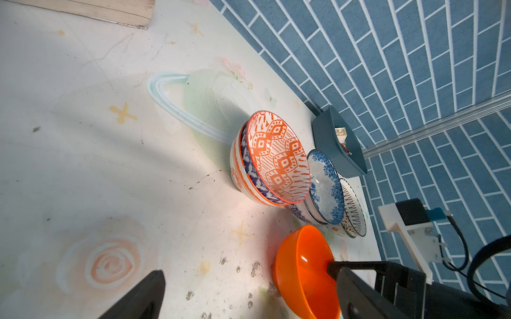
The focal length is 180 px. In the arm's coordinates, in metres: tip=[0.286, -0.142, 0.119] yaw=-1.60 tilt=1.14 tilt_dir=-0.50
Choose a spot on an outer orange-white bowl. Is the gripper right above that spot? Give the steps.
Outer orange-white bowl: at (242, 181)
Going straight down, the gripper lands at: (166, 271)
Gap right in the picture ≈ 0.050 m
Gap up in the picture ≈ 0.085 m
Picture right, in the arm's axes = (cos(yaw), sin(yaw)) = (cos(-1.60), sin(-1.60)) = (-0.029, -1.000)
Picture up, in the arm's axes = (-sin(yaw), cos(yaw)) = (1.000, -0.029)
Move = gap right * picture right + gap up * picture up = 0.050 * (-0.029, -1.000) + 0.085 * (1.000, -0.029) = (0.084, -0.052) m
New position = tip + move = (0.286, -0.142) + (0.084, -0.052) = (0.370, -0.194) m
Distance to move = sqrt(0.084^2 + (-0.052)^2) = 0.099 m
Lined up (within 0.02 m)? 0.099 >= 0.02, so no
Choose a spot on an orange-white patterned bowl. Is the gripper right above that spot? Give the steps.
Orange-white patterned bowl: at (275, 148)
Going straight down, the gripper lands at: (166, 271)
Gap right in the picture ≈ 0.116 m
Gap up in the picture ≈ 0.156 m
Picture right, in the arm's axes = (cos(yaw), sin(yaw)) = (cos(-1.60), sin(-1.60)) = (-0.029, -1.000)
Picture up, in the arm's axes = (-sin(yaw), cos(yaw)) = (1.000, -0.029)
Move = gap right * picture right + gap up * picture up = 0.116 * (-0.029, -1.000) + 0.156 * (1.000, -0.029) = (0.153, -0.121) m
New position = tip + move = (0.286, -0.142) + (0.153, -0.121) = (0.439, -0.263) m
Distance to move = sqrt(0.153^2 + (-0.121)^2) = 0.195 m
Lined up (within 0.02 m)? 0.195 >= 0.02, so no
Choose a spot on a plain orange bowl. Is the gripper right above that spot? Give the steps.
Plain orange bowl: at (307, 250)
Going straight down, the gripper lands at: (166, 271)
Gap right in the picture ≈ 0.191 m
Gap up in the picture ≈ 0.025 m
Picture right, in the arm's axes = (cos(yaw), sin(yaw)) = (cos(-1.60), sin(-1.60)) = (-0.029, -1.000)
Picture up, in the arm's axes = (-sin(yaw), cos(yaw)) = (1.000, -0.029)
Move = gap right * picture right + gap up * picture up = 0.191 * (-0.029, -1.000) + 0.025 * (1.000, -0.029) = (0.019, -0.192) m
New position = tip + move = (0.286, -0.142) + (0.019, -0.192) = (0.305, -0.334) m
Distance to move = sqrt(0.019^2 + (-0.192)^2) = 0.193 m
Lined up (within 0.02 m)? 0.193 >= 0.02, so no
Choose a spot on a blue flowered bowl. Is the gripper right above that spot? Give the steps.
Blue flowered bowl: at (327, 196)
Going straight down, the gripper lands at: (166, 271)
Gap right in the picture ≈ 0.238 m
Gap up in the picture ≈ 0.109 m
Picture right, in the arm's axes = (cos(yaw), sin(yaw)) = (cos(-1.60), sin(-1.60)) = (-0.029, -1.000)
Picture up, in the arm's axes = (-sin(yaw), cos(yaw)) = (1.000, -0.029)
Move = gap right * picture right + gap up * picture up = 0.238 * (-0.029, -1.000) + 0.109 * (1.000, -0.029) = (0.102, -0.241) m
New position = tip + move = (0.286, -0.142) + (0.102, -0.241) = (0.388, -0.383) m
Distance to move = sqrt(0.102^2 + (-0.241)^2) = 0.262 m
Lined up (within 0.02 m)? 0.262 >= 0.02, so no
